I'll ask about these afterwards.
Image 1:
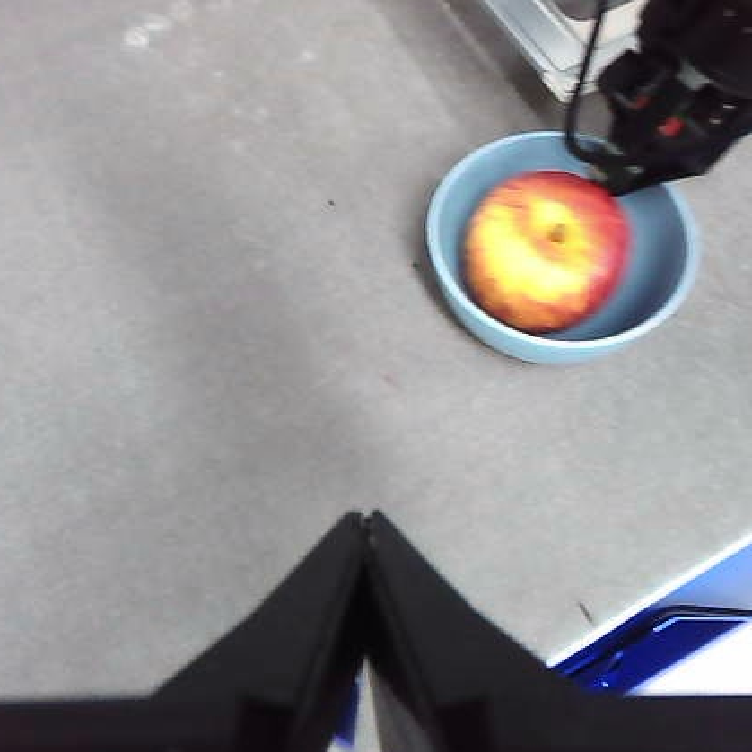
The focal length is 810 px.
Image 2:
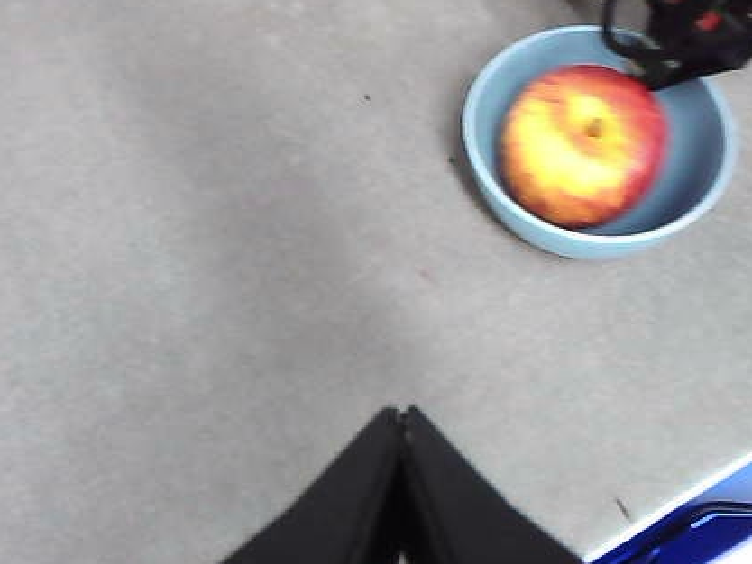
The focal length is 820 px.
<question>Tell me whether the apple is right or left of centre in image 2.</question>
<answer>right</answer>
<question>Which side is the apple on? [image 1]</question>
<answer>right</answer>
